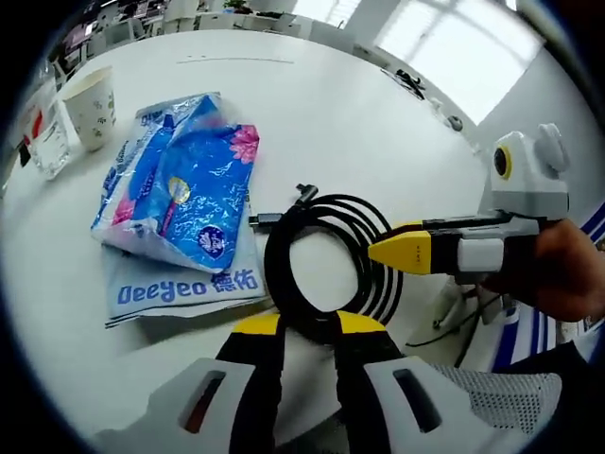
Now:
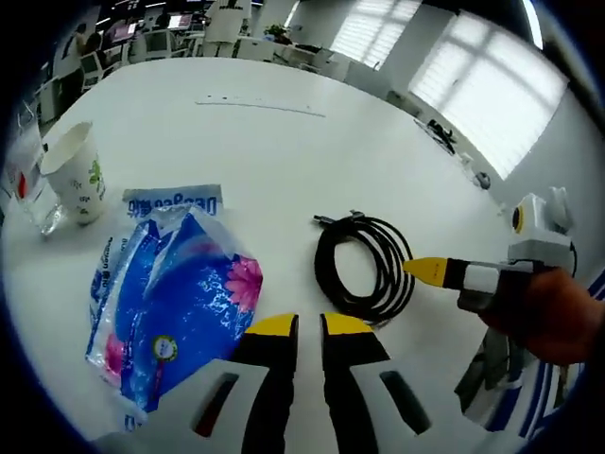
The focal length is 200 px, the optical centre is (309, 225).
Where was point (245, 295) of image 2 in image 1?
[246, 152]
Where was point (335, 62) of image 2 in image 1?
[297, 25]
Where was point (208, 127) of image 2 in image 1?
[195, 74]
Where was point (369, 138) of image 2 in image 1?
[334, 77]
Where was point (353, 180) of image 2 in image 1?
[322, 100]
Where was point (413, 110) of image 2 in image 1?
[381, 62]
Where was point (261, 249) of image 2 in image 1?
hidden
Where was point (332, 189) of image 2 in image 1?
[305, 104]
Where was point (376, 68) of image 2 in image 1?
[341, 27]
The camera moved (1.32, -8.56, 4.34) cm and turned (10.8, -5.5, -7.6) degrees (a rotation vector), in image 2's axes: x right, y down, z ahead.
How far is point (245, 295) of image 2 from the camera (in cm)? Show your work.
In image 1: (246, 152)
Lens distortion: too large to triangulate
Depth by eye ≈ 12.7 cm
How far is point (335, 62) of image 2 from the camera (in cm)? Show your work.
In image 1: (297, 25)
Lens distortion: too large to triangulate
Depth by eye ≈ 241.5 cm
